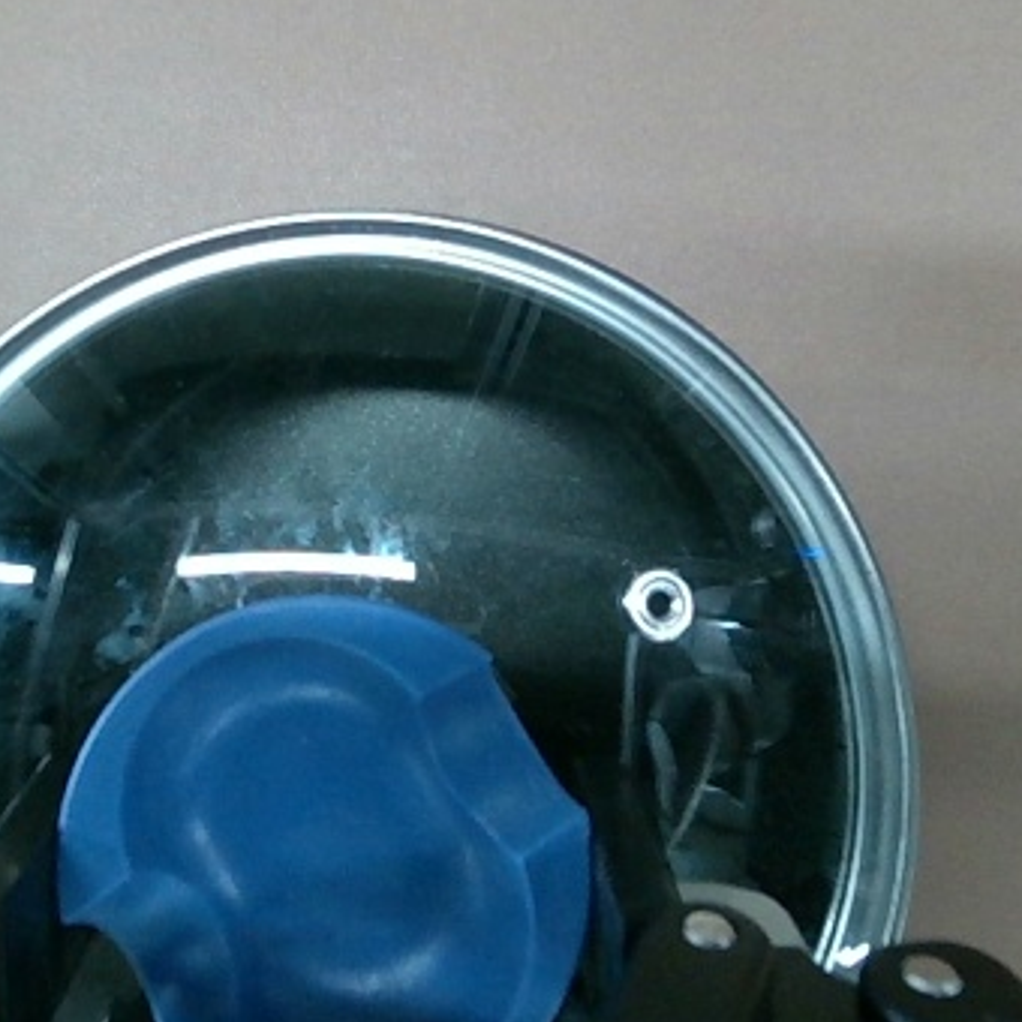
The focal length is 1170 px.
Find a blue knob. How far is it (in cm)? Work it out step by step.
Position in the image: (326, 843)
Endpoints: (61, 835), (587, 835)
Span in the image = 587 - 61 = 526 px
Actual span: about 6.1 cm
Distance = focal length * actual span / span in the image = 1170 * 6.1 / 526 = 13.6 cm
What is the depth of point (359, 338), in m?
0.199
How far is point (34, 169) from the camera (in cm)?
27.4
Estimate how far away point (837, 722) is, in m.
0.184
